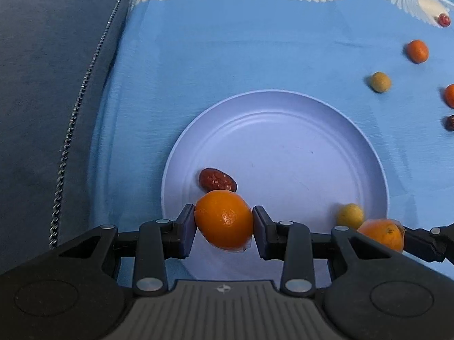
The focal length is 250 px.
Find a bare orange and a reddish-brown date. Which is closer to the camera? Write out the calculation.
Bare orange: at (225, 217), depth ≈ 12.9 cm
Reddish-brown date: at (216, 179), depth ≈ 20.7 cm
Depths: 12.9 < 20.7
Closer to the camera: bare orange
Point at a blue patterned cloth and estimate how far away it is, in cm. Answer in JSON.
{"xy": [233, 51], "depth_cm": 30.3}
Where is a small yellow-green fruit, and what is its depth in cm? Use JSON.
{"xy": [350, 215], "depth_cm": 19.0}
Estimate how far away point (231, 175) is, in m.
0.225
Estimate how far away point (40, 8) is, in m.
0.165
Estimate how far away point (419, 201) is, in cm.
21.0
